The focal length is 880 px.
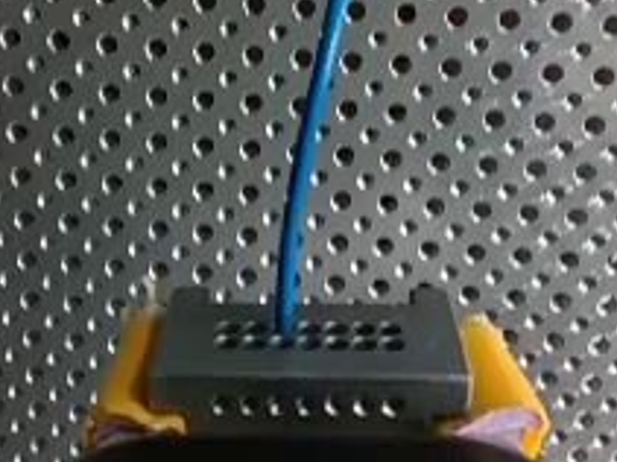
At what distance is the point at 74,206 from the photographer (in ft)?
1.27

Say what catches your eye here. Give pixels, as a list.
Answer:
- blue cable (314, 115)
- grey connector (311, 375)

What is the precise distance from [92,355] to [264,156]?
0.430 ft

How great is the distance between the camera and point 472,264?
0.39m

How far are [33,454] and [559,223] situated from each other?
278 mm

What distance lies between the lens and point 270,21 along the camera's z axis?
350 mm

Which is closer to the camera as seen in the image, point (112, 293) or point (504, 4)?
point (504, 4)

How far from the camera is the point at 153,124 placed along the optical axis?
1.214 feet

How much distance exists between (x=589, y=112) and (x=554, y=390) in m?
0.13

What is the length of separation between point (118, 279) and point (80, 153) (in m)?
0.06

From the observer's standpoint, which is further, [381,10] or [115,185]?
[115,185]

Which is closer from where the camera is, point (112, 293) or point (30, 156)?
point (30, 156)

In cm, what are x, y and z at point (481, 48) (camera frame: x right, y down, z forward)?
(6.9, -7.3, 35.3)

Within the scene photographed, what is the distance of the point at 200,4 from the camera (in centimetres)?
35.3

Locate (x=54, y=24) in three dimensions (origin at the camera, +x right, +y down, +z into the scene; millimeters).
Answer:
(-103, -84, 355)

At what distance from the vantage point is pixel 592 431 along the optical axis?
0.42 metres

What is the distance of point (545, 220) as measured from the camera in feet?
1.24

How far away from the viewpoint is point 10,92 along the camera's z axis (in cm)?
37.0
